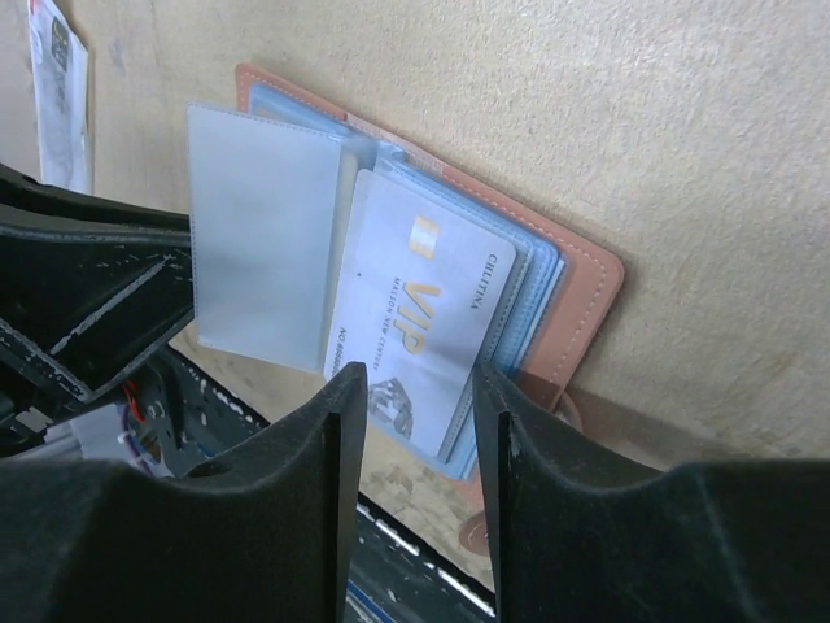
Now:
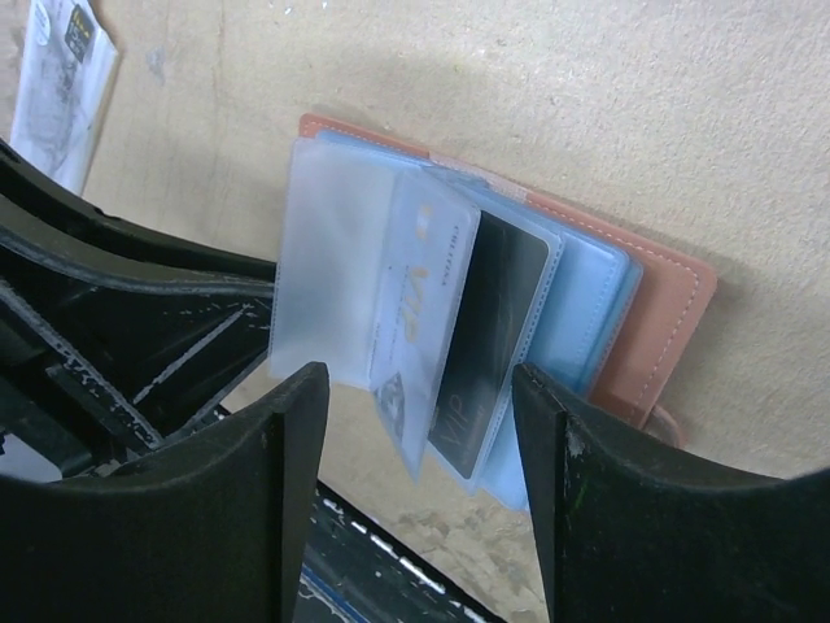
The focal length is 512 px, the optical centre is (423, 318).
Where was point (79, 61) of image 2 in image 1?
[65, 70]
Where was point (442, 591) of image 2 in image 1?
[417, 553]
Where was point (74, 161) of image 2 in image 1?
[79, 168]
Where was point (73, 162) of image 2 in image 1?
[78, 169]
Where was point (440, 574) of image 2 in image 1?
[413, 534]
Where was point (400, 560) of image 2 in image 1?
[376, 522]
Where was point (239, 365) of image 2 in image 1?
[173, 318]
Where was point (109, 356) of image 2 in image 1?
[27, 306]
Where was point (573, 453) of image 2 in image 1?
on the gripper
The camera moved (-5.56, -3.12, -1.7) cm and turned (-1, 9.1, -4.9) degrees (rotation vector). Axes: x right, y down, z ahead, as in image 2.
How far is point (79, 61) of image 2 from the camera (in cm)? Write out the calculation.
In image 1: (65, 70)
Lens distortion: small
Without the rotation = (65, 70) rotated by (1, -9.1, 4.9) degrees = (-49, -14)
Disparity in x = -49 − 79 = -128 px
Pixels from centre = -49 − 423 = -472 px
Depth = (focal length × move right − pixels from centre × move ahead) / disparity = (512 × (-5.56) − (-472) × (-1.7)) / (-128) = (-2846.72 − 802.4) / (-128) = -3649.12 / (-128) = 28.5 cm
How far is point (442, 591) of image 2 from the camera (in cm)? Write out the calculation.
In image 1: (417, 553)
Lens distortion: small
Without the rotation = (417, 553) rotated by (1, -9.1, 4.9) degrees = (315, 541)
Disparity in x = 315 − 442 = -127 px
Pixels from centre = 315 − 423 = -108 px
Depth = (focal length × move right − pixels from centre × move ahead) / disparity = (512 × (-5.56) − (-108) × (-1.7)) / (-127) = (-2846.72 − 183.6) / (-127) = -3030.32 / (-127) = 23.9 cm
